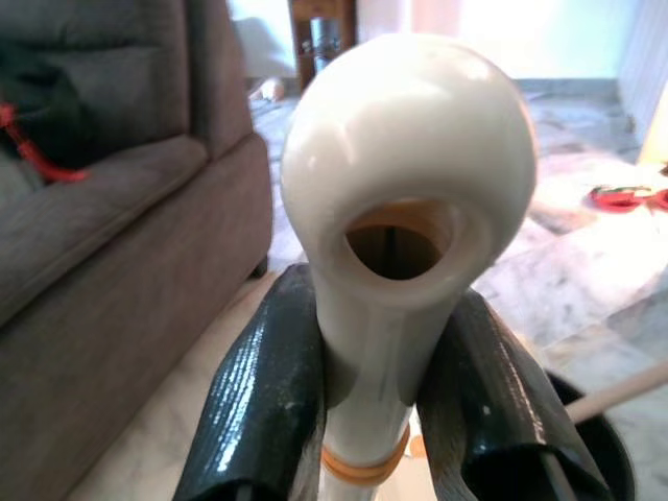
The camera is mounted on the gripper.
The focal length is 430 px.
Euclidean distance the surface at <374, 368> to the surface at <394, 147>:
35 millimetres
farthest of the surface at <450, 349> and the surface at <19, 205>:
The surface at <19, 205>
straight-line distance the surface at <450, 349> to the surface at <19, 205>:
918 millimetres
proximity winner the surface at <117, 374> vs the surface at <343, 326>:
The surface at <343, 326>
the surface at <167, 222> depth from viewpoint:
876 millimetres
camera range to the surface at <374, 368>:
69 millimetres
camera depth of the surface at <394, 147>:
65 millimetres
